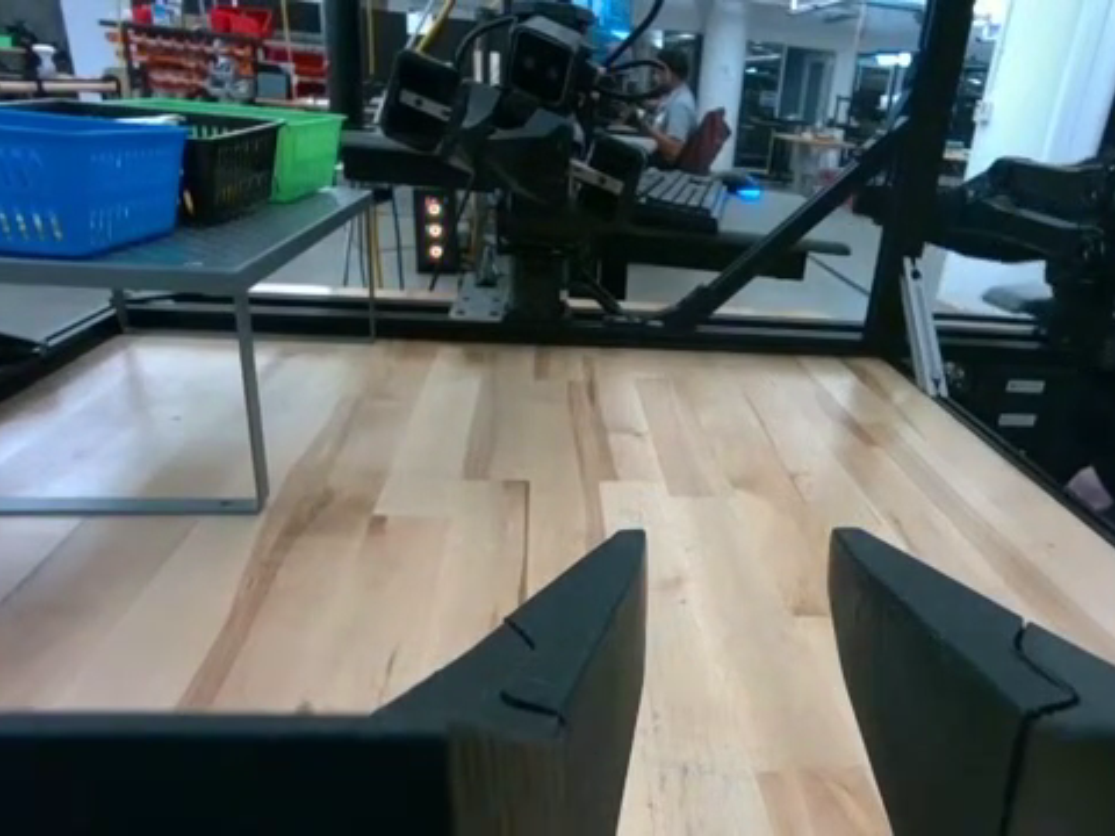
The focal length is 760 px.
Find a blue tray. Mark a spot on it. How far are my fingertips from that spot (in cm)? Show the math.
Where the fingertips would meet: at (742, 557), depth ≈ 11.0 cm
Blue tray: at (45, 184), depth ≈ 34.0 cm
Forward = object depth − fingertip depth = 34.0 − 11.0 = 23.0 cm
Right of the fingertips ≈ -29.7 cm
Down from the fingertips ≈ -12.9 cm
Distance = √(forward² + right² + down²) = √(23.0² + (-29.7)² + (-12.9)²) = 39.7 cm
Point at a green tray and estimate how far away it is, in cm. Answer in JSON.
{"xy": [307, 152], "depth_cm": 61.9}
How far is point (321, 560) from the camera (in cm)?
38.1
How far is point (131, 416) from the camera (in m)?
0.51
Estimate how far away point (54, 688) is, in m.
0.29
